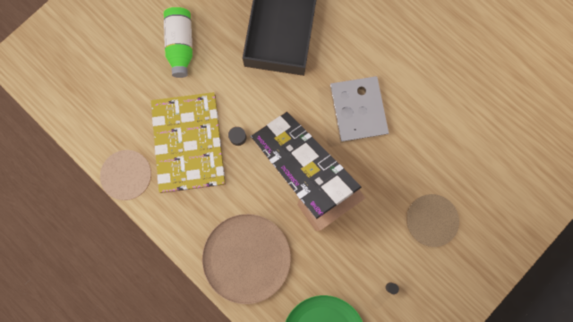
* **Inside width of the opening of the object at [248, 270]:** 16.1 centimetres
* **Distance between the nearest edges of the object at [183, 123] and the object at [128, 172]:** 1.5 centimetres
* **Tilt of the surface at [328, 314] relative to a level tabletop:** 0 degrees
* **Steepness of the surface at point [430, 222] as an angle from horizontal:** 0 degrees
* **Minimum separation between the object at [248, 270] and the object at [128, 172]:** 15.3 centimetres
